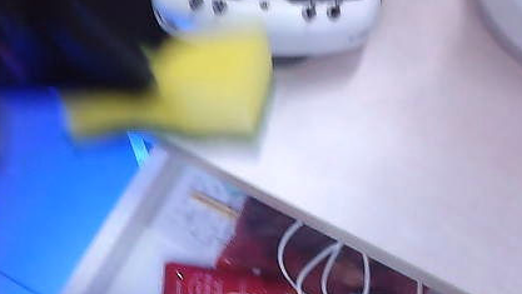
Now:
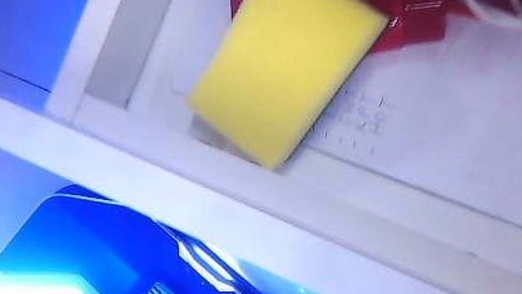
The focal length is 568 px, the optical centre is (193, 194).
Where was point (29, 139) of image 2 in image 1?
out of view
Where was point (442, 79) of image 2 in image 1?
out of view
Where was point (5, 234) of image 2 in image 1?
out of view
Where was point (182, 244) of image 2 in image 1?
out of view
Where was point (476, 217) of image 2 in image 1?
out of view
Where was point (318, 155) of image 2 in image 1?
out of view
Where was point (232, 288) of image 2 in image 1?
out of view
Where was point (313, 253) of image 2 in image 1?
out of view
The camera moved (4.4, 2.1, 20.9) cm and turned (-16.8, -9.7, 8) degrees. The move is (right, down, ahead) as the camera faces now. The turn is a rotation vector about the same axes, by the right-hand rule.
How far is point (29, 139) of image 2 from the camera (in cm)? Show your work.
In image 1: out of view, so can't triangulate
Depth ≈ 24.3 cm
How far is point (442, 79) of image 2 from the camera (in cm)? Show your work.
In image 1: out of view, so can't triangulate
Depth ≈ 33.4 cm
